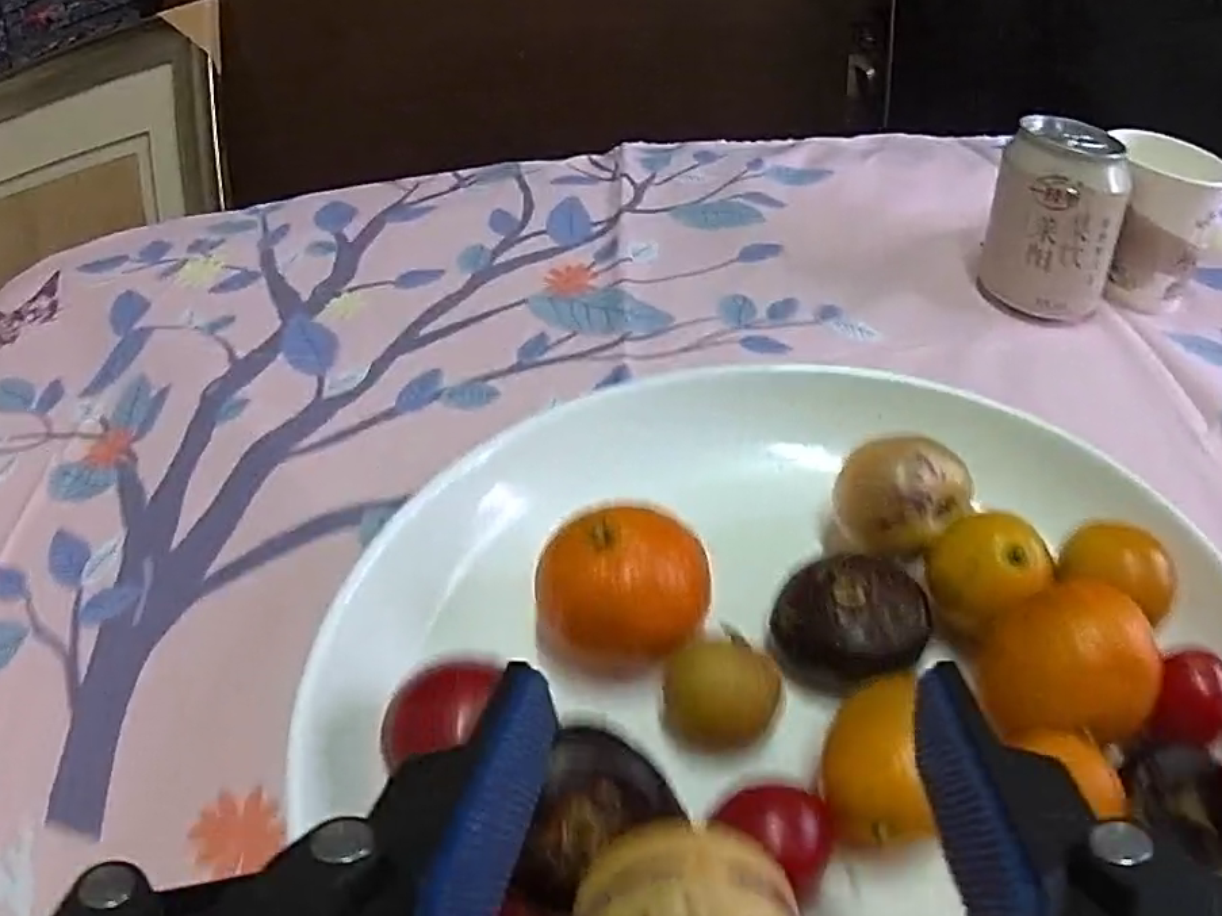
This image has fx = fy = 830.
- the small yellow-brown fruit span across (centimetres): 3
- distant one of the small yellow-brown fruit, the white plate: white plate
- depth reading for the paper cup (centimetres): 36
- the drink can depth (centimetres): 35
